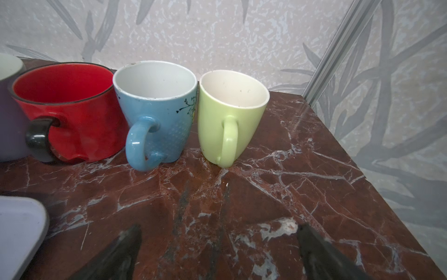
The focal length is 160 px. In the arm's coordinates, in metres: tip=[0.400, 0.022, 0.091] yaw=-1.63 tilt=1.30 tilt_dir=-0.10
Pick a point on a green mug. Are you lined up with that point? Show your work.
Green mug: at (230, 115)
Where the gripper would land if it went straight down: (203, 266)
Offset right in the picture ≈ 0.012 m
Offset up in the picture ≈ 0.096 m
Picture right, in the arm's axes = (cos(yaw), sin(yaw)) = (cos(-1.63), sin(-1.63)) = (-0.059, -0.998)
Picture up, in the arm's axes = (-sin(yaw), cos(yaw)) = (0.998, -0.059)
Move = offset right * picture right + offset up * picture up = 0.012 * (-0.059, -0.998) + 0.096 * (0.998, -0.059) = (0.095, -0.018) m
New position = tip + move = (0.400, 0.022) + (0.095, -0.018) = (0.495, 0.004) m
Distance to move = sqrt(0.095^2 + (-0.018)^2) = 0.097 m
Lined up (within 0.02 m)? 0.097 >= 0.02, so no
